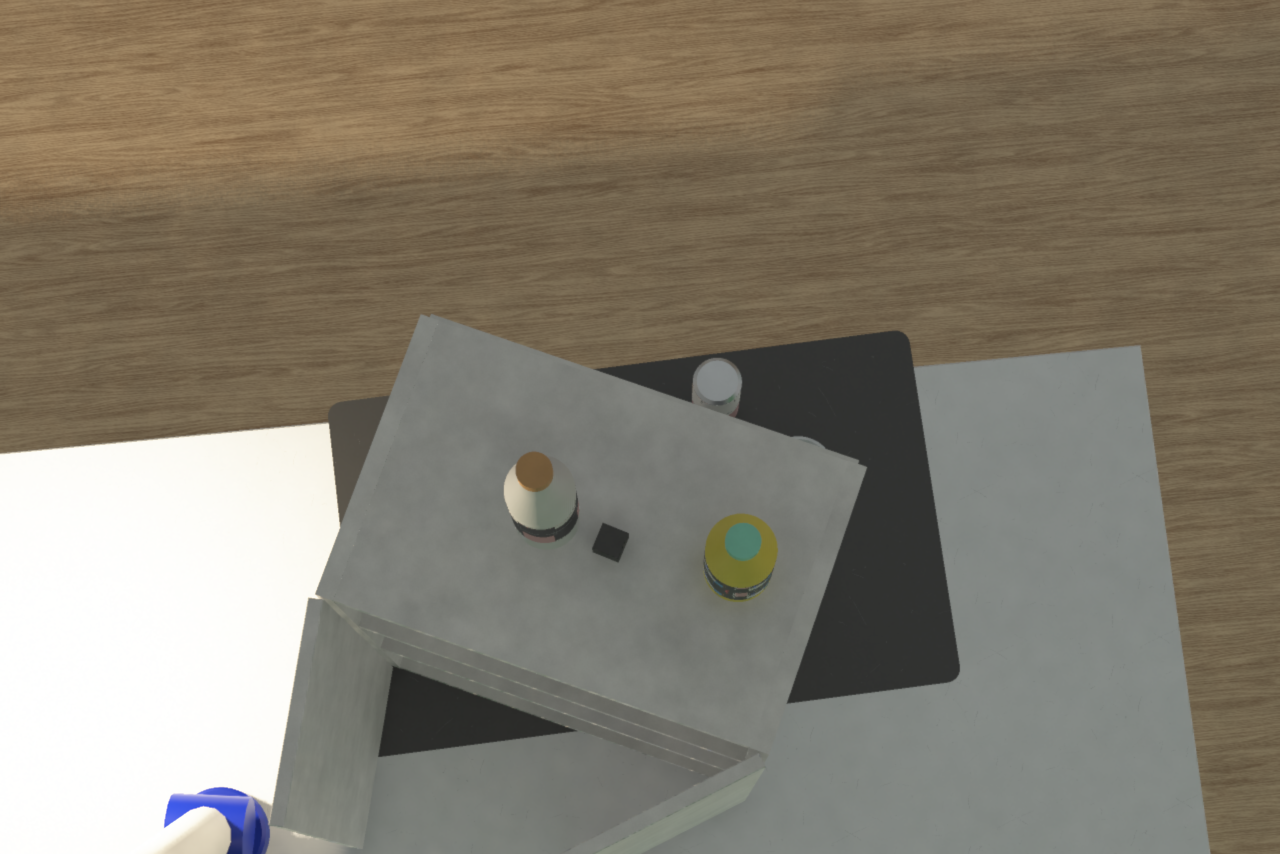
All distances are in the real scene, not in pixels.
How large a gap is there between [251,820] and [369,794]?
0.445 ft

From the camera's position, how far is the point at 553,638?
222.3 centimetres

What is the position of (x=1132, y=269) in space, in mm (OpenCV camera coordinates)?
(689, -220, 3524)

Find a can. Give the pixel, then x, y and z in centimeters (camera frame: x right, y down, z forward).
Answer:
(717, 386), at (8.4, -4.4, 273.0)

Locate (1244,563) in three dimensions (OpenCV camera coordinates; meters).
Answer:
(0.825, 0.186, 3.442)

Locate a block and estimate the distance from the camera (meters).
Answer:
(610, 542), 2.214 meters

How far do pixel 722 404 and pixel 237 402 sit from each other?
3.299 ft

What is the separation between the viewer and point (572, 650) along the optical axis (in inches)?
87.42

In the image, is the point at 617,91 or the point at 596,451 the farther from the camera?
the point at 617,91

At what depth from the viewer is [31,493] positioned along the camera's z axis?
2851 mm

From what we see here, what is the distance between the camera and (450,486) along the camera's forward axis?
2.250 metres

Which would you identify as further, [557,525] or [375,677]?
[375,677]

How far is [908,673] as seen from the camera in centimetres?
280.1

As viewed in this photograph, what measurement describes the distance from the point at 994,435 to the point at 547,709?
1.941ft

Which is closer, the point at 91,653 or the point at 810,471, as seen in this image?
the point at 810,471

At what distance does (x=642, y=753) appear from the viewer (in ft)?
9.133

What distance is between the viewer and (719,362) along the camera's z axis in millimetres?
2735

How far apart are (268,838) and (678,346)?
3.422ft

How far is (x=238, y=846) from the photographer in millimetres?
2647
